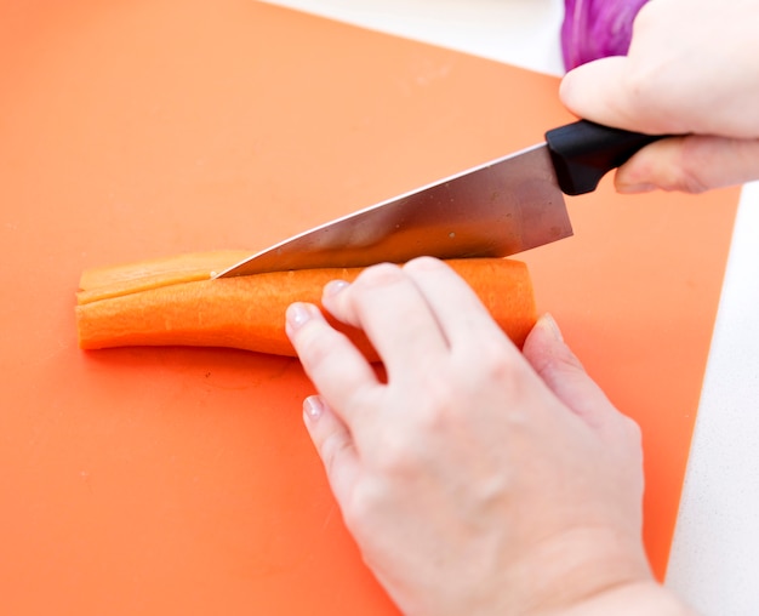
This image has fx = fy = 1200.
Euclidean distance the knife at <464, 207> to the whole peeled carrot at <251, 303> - 8.5cm
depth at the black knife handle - 39.2cm
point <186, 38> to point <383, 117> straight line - 9.2cm
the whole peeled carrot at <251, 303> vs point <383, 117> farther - Point <383, 117>
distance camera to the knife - 41.9cm
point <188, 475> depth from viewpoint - 43.6cm
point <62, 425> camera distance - 43.9cm
